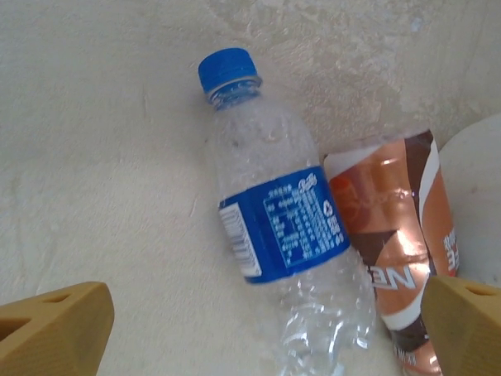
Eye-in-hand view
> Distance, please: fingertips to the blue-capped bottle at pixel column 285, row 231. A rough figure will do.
Around 5 cm.
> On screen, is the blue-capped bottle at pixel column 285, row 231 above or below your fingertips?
Above.
